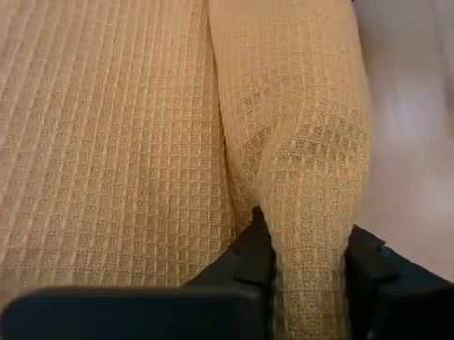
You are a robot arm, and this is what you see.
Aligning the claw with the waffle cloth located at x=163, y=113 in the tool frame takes 5.2 cm left and 3.6 cm up.
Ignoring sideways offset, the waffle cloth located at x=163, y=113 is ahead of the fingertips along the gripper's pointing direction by 2.8 cm.
